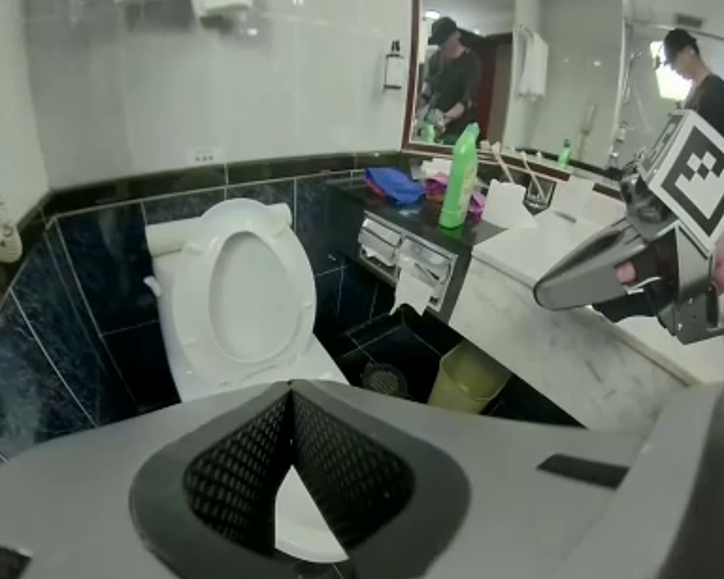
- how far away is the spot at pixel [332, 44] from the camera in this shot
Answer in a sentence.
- The camera is 666 mm from the spot at pixel [332, 44].
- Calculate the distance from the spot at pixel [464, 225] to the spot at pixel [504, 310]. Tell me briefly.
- Somewhere around 233 mm.
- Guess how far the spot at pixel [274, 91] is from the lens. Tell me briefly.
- Roughly 638 mm.
